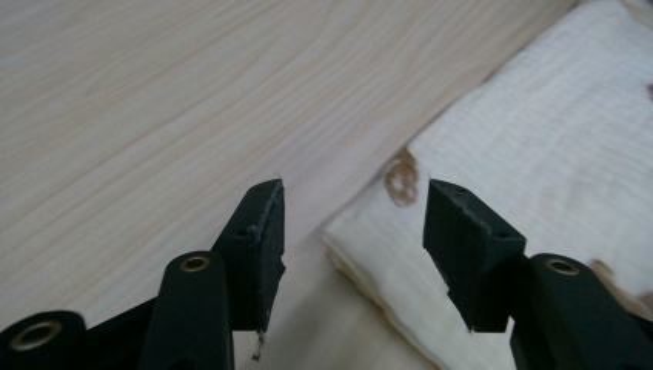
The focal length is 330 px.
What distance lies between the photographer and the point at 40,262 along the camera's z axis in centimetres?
14.6

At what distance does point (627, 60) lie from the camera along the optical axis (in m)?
0.22

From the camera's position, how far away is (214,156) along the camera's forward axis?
0.574ft

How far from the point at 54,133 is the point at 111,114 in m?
0.03

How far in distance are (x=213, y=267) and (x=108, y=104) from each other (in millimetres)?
174

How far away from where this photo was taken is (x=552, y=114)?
0.20m

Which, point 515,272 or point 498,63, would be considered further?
point 498,63

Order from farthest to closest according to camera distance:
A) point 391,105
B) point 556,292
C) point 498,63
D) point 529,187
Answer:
point 498,63, point 391,105, point 529,187, point 556,292

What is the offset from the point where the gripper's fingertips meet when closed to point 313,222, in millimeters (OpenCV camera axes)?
(-16, 12, 46)

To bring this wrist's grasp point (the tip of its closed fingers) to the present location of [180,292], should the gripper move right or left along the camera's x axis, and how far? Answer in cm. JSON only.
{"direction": "left", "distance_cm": 3.6}

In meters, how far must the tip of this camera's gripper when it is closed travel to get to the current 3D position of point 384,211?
0.05

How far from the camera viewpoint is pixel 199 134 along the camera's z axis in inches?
7.16

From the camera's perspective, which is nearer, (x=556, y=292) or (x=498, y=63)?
(x=556, y=292)

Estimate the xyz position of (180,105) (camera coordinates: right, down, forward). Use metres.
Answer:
(-0.083, -0.045, 0.192)

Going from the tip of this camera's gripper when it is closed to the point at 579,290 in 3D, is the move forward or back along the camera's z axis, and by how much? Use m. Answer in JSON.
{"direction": "back", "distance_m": 0.054}

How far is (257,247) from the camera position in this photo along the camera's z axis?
2.84 inches

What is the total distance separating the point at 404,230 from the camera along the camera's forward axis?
6.21 inches

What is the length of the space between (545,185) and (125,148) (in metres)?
0.22

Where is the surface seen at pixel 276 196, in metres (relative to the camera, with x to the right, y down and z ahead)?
(-0.014, 0.003, 0.095)

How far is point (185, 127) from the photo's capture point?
0.603 feet

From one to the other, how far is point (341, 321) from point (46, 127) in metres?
0.19

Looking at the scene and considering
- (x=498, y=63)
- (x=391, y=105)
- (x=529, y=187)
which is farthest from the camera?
(x=498, y=63)

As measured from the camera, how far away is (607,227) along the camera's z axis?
16.2cm

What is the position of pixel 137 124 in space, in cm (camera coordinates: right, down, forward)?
(-10.4, -3.3, 18.4)

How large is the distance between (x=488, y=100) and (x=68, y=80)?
254 mm

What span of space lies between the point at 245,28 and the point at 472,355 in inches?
9.00

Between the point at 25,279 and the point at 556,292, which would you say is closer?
the point at 556,292
